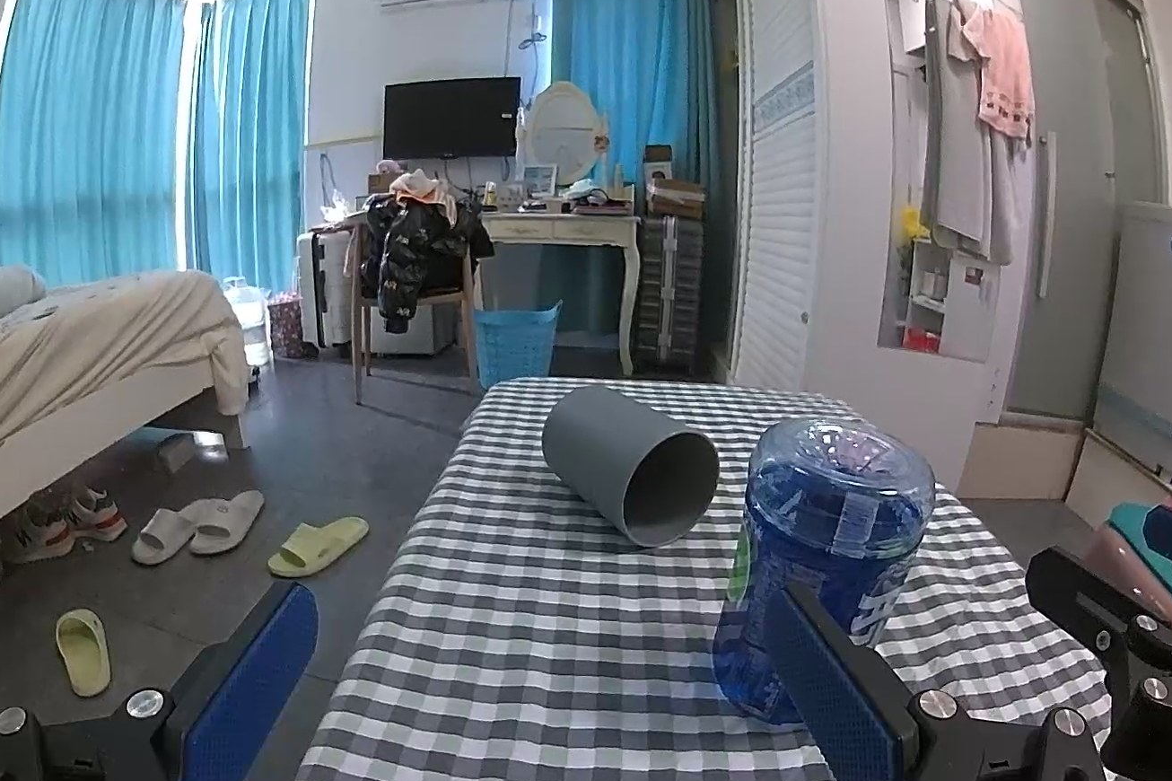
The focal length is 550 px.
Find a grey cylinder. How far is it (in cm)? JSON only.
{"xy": [636, 458], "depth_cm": 28.0}
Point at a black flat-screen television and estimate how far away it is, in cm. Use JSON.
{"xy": [436, 118], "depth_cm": 249.8}
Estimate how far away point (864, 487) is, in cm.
15.0
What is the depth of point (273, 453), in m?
1.610
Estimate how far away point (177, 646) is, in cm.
80.8
